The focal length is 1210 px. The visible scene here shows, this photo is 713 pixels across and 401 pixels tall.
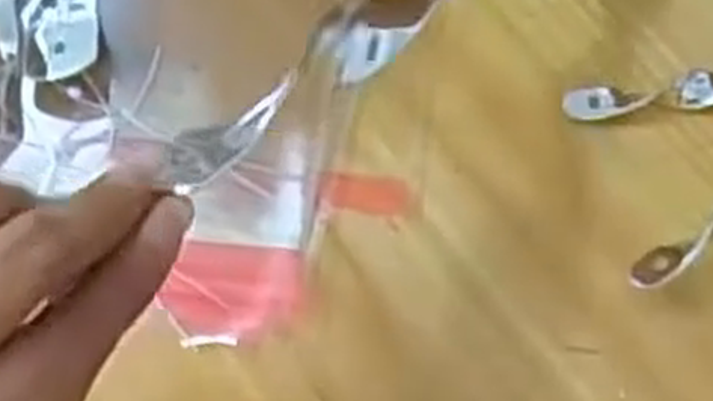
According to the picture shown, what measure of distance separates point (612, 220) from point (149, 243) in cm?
16.0

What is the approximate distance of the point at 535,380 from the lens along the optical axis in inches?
13.23

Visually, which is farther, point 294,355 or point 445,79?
point 445,79

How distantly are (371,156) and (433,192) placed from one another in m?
0.022

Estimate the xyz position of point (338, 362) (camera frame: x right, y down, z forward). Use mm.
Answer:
(-5, 45, 337)

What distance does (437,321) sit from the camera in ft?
1.129

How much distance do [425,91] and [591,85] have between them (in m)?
0.054

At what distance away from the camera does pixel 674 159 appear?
37.5cm

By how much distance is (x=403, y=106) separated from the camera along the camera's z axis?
376mm

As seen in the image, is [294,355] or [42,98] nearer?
[294,355]

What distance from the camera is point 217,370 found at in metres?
0.333

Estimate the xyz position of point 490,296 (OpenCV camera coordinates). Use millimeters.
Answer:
(39, 27, 348)

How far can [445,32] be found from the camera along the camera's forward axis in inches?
15.41

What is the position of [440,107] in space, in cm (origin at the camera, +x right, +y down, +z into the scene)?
(2.6, -2.9, 37.7)

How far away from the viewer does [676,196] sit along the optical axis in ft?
1.207

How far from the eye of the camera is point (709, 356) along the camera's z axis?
342 millimetres

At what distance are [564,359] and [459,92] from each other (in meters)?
0.091

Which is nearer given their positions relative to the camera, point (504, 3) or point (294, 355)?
point (294, 355)

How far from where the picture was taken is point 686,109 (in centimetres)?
38.1

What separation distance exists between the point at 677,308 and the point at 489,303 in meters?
0.054

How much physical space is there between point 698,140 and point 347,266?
0.394 ft
